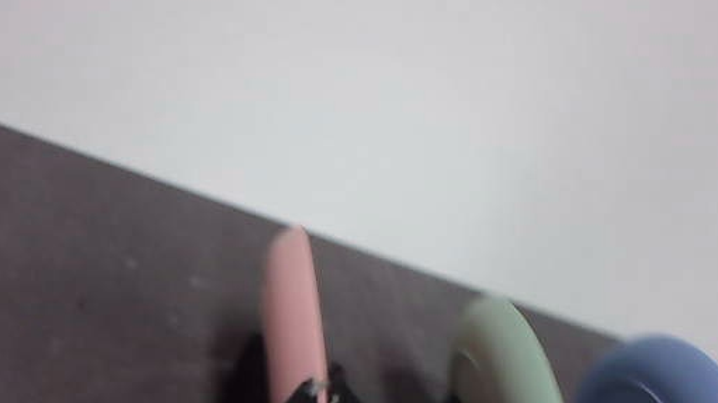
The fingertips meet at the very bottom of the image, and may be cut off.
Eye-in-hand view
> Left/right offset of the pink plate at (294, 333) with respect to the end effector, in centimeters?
1.6 centimeters to the left.
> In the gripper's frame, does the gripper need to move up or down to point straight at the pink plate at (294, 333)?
Down.
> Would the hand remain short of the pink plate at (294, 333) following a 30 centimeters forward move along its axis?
No.
